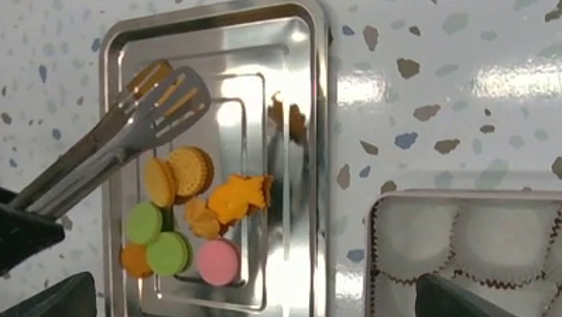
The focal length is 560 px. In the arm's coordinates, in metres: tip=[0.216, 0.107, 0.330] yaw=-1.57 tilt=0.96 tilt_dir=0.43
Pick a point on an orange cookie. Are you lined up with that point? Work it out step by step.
Orange cookie: pixel (158, 174)
Spot straight below the gripper: (462, 230)
Offset right in the picture ≈ -0.281 m
Offset up in the picture ≈ 0.044 m
Picture right, in the arm's axes = (cos(yaw), sin(yaw)) = (cos(-1.57), sin(-1.57)) = (0.001, -1.000)
Picture up, in the arm's axes = (-sin(yaw), cos(yaw)) = (1.000, 0.001)
Move = offset right × picture right + offset up × picture up = -0.281 × (0.001, -1.000) + 0.044 × (1.000, 0.001) = (0.044, 0.281) m
Target = tip + move = (0.216, 0.107) + (0.044, 0.281) = (0.260, 0.388) m
Distance to move = √(0.044² + 0.281²) = 0.284 m
Lined up (within 0.02 m)? 0.284 ≥ 0.02, so no
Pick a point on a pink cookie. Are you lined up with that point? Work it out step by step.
Pink cookie: pixel (218, 255)
Spot straight below the gripper: (462, 230)
Offset right in the picture ≈ -0.224 m
Offset up in the picture ≈ -0.032 m
Picture right, in the arm's axes = (cos(yaw), sin(yaw)) = (cos(-1.57), sin(-1.57)) = (0.001, -1.000)
Picture up, in the arm's axes = (-sin(yaw), cos(yaw)) = (1.000, 0.001)
Move = offset right × picture right + offset up × picture up = -0.224 × (0.001, -1.000) + (-0.032) × (1.000, 0.001) = (-0.032, 0.224) m
Target = tip + move = (0.216, 0.107) + (-0.032, 0.224) = (0.184, 0.331) m
Distance to move = √((-0.032)² + 0.224²) = 0.226 m
Lined up (within 0.02 m)? 0.226 ≥ 0.02, so no
